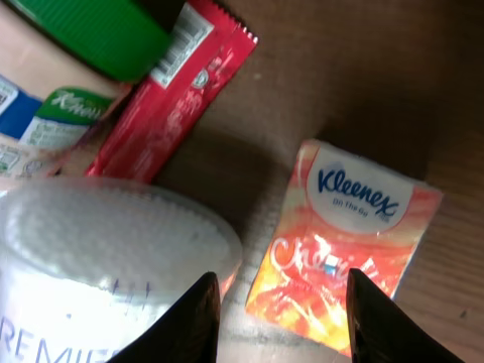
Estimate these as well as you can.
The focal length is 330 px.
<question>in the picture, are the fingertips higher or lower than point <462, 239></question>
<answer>lower</answer>
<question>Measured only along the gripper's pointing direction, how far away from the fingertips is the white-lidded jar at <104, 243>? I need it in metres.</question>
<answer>~0.014 m</answer>
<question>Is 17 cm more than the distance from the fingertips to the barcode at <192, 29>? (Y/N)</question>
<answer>Y</answer>
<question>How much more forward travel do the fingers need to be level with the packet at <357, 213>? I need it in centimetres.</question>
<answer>~2.9 cm</answer>
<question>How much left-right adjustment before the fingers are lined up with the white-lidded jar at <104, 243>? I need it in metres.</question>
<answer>0.055 m left</answer>
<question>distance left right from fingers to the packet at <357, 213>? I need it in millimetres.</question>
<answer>28 mm right</answer>
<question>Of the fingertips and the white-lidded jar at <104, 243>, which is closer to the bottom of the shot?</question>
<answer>the fingertips</answer>
